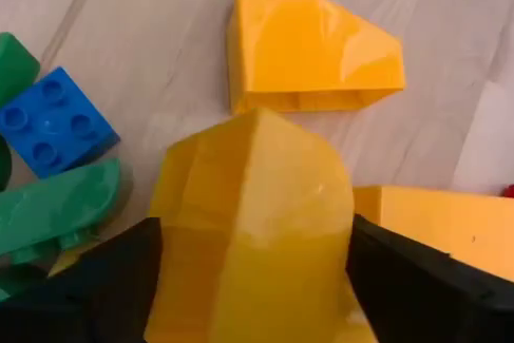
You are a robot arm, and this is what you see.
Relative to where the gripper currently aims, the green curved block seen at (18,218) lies 2.8 in to the left and 0.2 in up.
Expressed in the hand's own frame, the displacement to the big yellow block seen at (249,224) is 0.1 in to the left, 0.6 in up and 1.0 in back.
